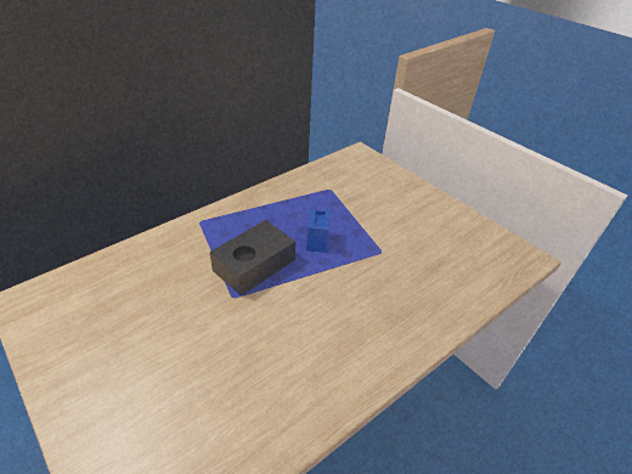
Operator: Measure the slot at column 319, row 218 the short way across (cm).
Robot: ~2.1 centimetres
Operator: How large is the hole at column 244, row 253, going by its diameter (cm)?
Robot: ~4.6 centimetres
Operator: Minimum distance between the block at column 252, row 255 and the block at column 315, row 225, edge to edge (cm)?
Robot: ~3.8 centimetres
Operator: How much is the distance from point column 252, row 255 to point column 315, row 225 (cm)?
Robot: ~15.2 centimetres
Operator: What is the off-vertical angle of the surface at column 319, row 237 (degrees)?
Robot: ~0 deg
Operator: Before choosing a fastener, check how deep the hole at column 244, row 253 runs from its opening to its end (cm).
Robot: ~1.8 centimetres
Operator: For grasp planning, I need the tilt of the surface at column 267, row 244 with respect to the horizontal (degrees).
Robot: ~0 deg
